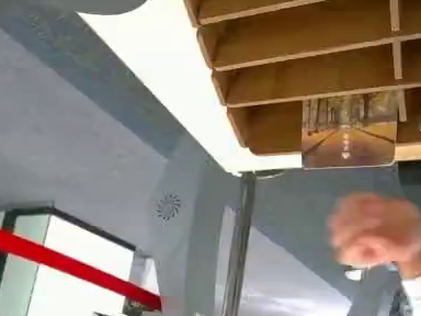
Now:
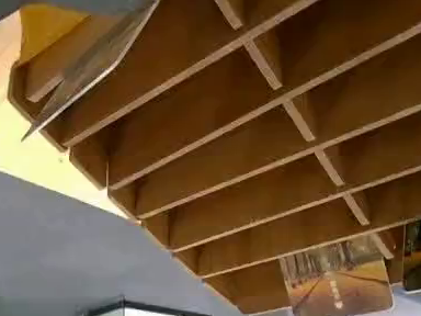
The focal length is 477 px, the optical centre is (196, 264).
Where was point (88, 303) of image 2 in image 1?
[14, 200]
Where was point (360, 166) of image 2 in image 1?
[416, 17]
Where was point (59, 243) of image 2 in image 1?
[3, 125]
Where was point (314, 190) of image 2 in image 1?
[369, 31]
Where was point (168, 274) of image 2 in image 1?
[105, 191]
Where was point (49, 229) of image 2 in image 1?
out of view
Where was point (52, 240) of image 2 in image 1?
out of view
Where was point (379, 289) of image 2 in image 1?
[386, 146]
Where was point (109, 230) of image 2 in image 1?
[59, 127]
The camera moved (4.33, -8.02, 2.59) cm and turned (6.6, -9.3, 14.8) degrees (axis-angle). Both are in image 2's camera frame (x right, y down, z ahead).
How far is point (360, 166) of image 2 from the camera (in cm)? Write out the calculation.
Same point in image 1: (416, 17)
Lens distortion: small
Without the rotation = (416, 17) rotated by (-6.6, 9.3, -14.8) degrees = (433, 9)
Disparity in y = 9 - 166 = -157 px
Pixels from centre = 9 - 264 = -255 px
Depth = (focal length × move down - pixels from centre × move ahead) / disparity = (477 × (-8.02) - (-255) × 2.59) / (-157) = (-3825.54 - (-660.45)) / (-157) = -3165.09 / (-157) = 20.2 cm
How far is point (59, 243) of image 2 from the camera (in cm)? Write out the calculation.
Same point in image 1: (3, 125)
Lens distortion: small
Without the rotation = (3, 125) rotated by (-6.6, 9.3, -14.8) degrees = (71, 228)
Disparity in y = 228 - 243 = -15 px
Pixels from centre = 228 - 264 = -36 px
Depth = (focal length × move down - pixels from centre × move ahead) / disparity = (477 × (-8.02) - (-36) × 2.59) / (-15) = (-3825.54 - (-93.24)) / (-15) = -3732.3 / (-15) = 248.8 cm
